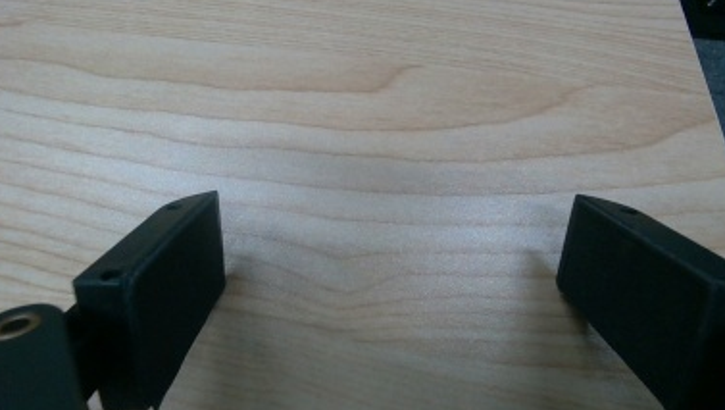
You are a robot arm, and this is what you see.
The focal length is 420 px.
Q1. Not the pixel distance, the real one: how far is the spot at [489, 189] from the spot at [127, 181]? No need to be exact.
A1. About 126 millimetres.

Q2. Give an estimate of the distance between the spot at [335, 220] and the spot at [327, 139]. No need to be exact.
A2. About 31 millimetres.

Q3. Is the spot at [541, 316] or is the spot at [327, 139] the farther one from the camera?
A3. The spot at [327, 139].

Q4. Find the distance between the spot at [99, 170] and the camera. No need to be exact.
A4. About 145 millimetres.

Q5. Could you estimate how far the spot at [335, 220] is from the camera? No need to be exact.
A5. About 140 millimetres.

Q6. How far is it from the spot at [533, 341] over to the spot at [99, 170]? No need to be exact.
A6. About 155 millimetres.

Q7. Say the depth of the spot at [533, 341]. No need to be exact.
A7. About 126 millimetres.

